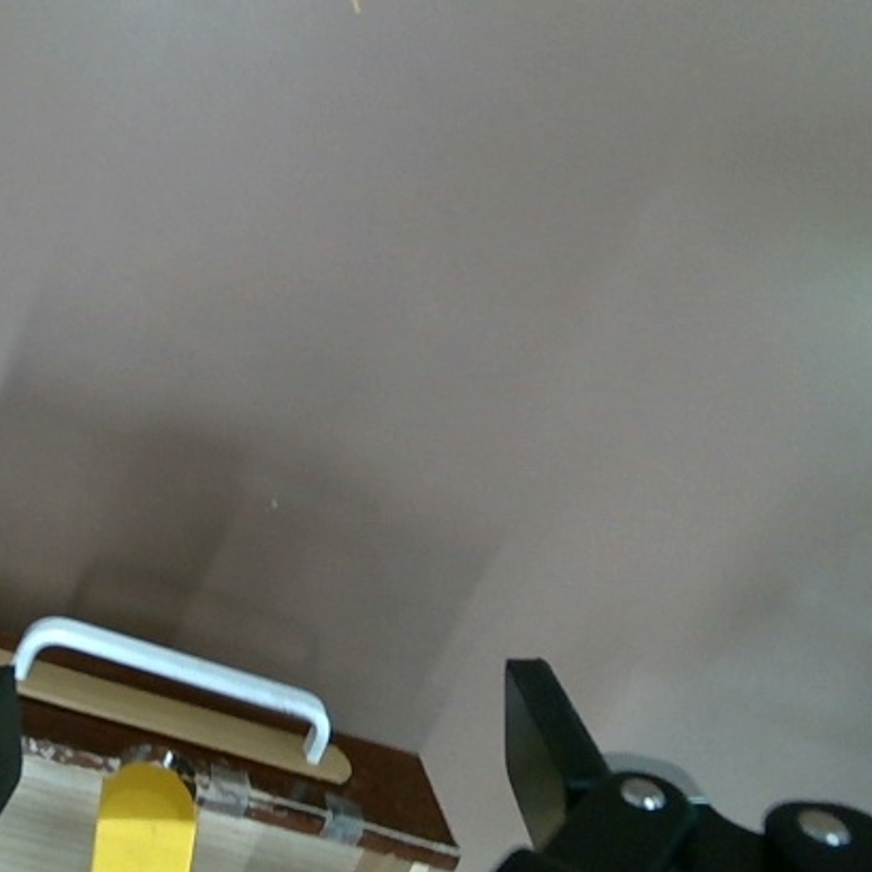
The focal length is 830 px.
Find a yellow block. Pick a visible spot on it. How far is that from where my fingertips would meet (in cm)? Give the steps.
Where the fingertips would meet: pixel (264, 678), depth ≈ 16.4 cm
Yellow block: pixel (146, 828), depth ≈ 41.1 cm
Forward = object depth - fingertip depth = 41.1 - 16.4 = 24.7 cm
Right of the fingertips ≈ -7.6 cm
Down from the fingertips ≈ 16.6 cm
Total distance = √(forward² + right² + down²) = √(24.7² + (-7.6)² + 16.6²) = 30.7 cm
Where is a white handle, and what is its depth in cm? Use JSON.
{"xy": [65, 632], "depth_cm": 40.2}
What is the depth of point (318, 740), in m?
0.434
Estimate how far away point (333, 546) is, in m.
0.573
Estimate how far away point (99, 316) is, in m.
0.508
